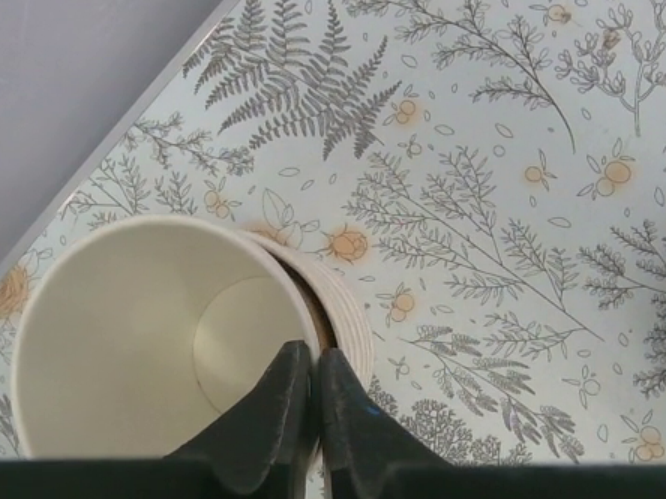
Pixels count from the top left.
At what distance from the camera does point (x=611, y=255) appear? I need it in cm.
31.0

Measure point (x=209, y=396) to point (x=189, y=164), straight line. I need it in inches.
6.9

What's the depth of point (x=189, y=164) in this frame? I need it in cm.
35.8

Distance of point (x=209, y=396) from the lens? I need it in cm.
22.5

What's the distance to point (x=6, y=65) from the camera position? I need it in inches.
12.2

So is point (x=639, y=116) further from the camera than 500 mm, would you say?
no

